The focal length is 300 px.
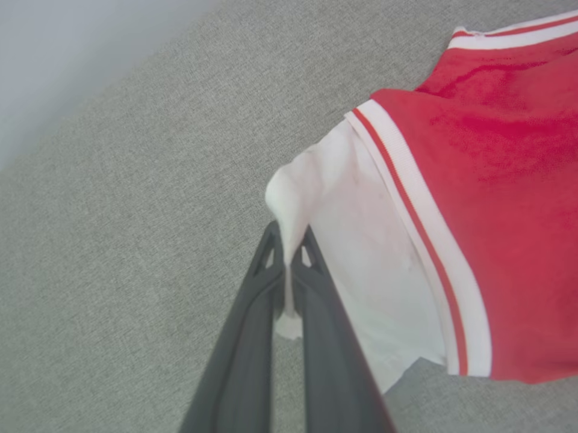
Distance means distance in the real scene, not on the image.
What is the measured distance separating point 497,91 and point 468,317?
12.9 centimetres

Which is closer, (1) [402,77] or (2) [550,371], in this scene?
(2) [550,371]

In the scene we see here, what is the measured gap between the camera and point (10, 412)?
0.692 feet

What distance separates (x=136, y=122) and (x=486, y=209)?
246 mm

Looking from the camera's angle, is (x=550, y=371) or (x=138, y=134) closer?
(x=550, y=371)

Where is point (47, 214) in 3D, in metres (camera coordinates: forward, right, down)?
(0.232, -0.188, -0.002)

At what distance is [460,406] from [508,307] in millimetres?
56

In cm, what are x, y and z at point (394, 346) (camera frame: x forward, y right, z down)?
(15.3, 5.5, 6.8)

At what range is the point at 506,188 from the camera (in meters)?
0.152

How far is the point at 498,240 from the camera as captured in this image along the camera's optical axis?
0.485 feet

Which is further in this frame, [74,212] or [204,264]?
[74,212]

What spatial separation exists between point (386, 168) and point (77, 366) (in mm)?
236

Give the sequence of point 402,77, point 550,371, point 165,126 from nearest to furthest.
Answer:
1. point 550,371
2. point 402,77
3. point 165,126

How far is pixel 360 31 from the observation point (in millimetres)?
194

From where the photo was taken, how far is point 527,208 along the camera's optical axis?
149 mm

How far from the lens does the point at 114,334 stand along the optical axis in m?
0.196

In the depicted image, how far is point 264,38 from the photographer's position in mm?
215

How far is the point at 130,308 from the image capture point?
0.196m

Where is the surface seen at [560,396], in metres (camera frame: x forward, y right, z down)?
(0.136, 0.134, 0.090)

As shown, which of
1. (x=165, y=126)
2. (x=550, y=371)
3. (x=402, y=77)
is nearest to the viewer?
(x=550, y=371)

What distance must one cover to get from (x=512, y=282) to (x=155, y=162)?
23.3 cm

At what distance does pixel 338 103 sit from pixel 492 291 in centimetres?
13.9

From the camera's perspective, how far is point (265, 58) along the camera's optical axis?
210 millimetres
